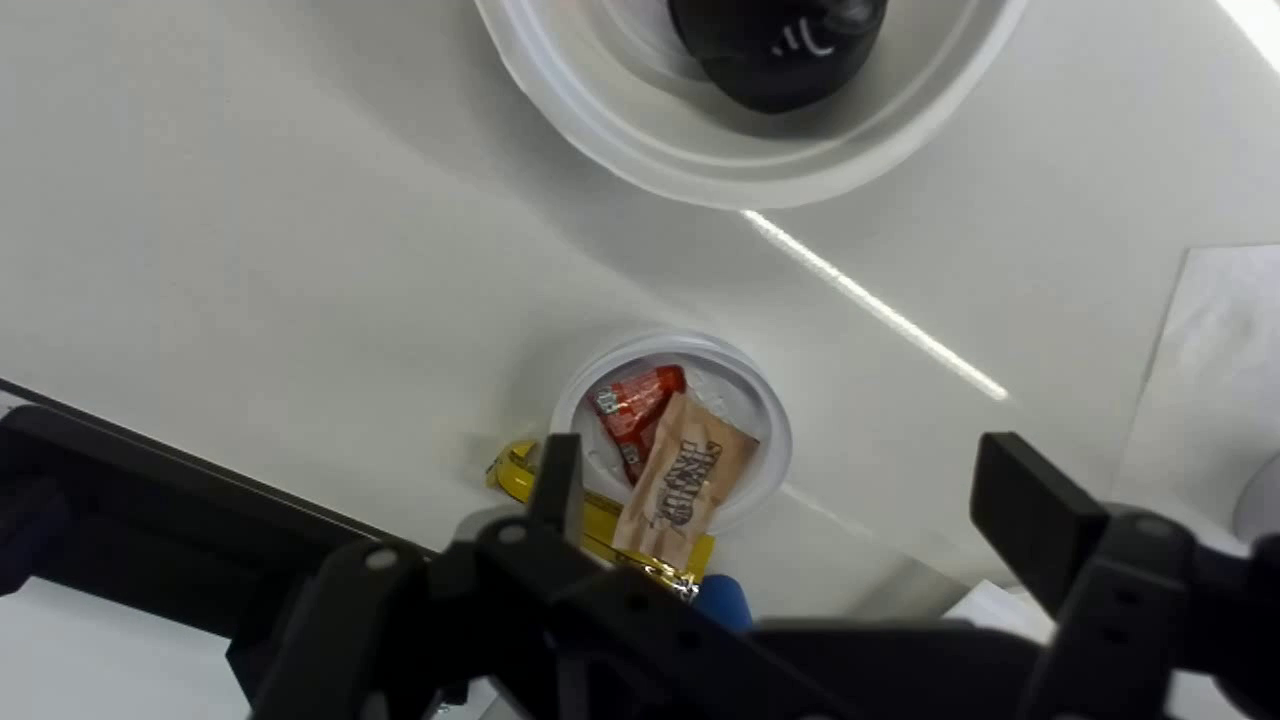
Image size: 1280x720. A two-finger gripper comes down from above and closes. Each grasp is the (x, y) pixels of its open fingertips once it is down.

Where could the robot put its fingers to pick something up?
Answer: [[471, 446], [541, 479]]

